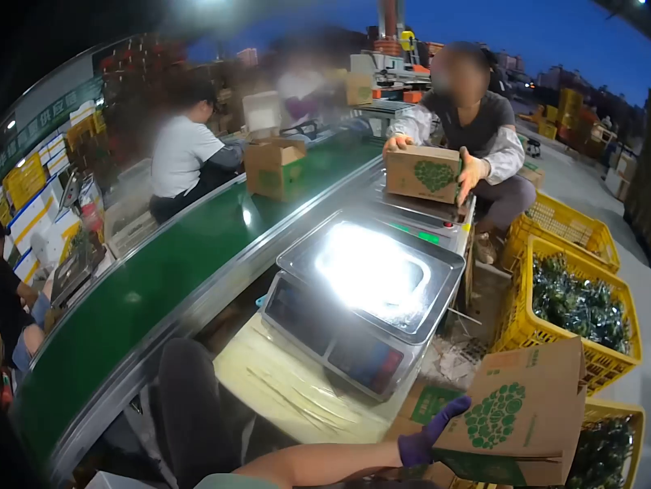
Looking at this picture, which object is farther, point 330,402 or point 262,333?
point 262,333

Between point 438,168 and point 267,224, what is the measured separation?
0.62 meters

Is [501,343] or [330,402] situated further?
[501,343]

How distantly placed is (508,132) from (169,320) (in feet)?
4.03

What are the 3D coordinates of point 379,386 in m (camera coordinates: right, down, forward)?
(0.084, 0.236, 0.360)

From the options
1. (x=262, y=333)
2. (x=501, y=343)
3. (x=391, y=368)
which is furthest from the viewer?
(x=501, y=343)

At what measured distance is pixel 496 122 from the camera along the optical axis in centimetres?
73.2

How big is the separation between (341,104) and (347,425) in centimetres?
142.2

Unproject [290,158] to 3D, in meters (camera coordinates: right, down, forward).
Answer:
(-0.117, -0.279, 0.776)

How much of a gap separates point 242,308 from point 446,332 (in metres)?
0.79

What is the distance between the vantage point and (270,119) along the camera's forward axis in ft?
7.22

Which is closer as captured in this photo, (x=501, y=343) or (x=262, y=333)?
(x=262, y=333)

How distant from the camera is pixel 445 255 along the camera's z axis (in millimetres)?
483

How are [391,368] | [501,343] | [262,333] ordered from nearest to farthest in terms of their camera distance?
[391,368] → [262,333] → [501,343]

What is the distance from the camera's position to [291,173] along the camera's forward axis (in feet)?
2.64

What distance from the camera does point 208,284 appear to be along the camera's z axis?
0.55 m

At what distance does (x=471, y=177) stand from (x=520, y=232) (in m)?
0.49

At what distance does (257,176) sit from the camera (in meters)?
0.83

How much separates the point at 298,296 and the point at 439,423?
34.4 cm

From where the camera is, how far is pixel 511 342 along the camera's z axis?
1.813 feet

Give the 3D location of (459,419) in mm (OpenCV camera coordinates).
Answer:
(179, 245, 246)

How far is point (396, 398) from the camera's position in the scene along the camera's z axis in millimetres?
352

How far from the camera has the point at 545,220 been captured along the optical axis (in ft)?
3.27
